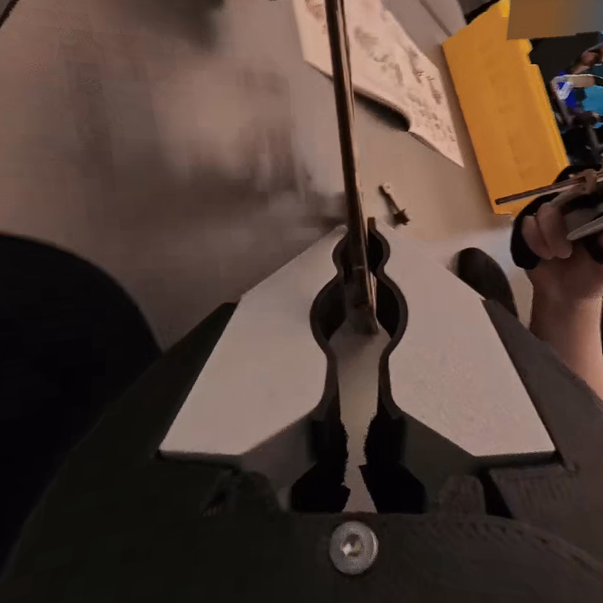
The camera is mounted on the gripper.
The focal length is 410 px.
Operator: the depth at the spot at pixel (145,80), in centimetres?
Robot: I'd estimate 16.8 cm.
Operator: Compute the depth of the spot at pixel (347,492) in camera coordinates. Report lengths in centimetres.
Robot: Looks like 20.1 cm.
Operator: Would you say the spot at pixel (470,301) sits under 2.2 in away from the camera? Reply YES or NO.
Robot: NO.
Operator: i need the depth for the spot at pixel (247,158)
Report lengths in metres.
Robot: About 0.201 m.
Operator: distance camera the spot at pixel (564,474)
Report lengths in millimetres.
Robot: Estimated at 59 mm.
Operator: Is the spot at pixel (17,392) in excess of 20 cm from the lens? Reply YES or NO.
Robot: NO.
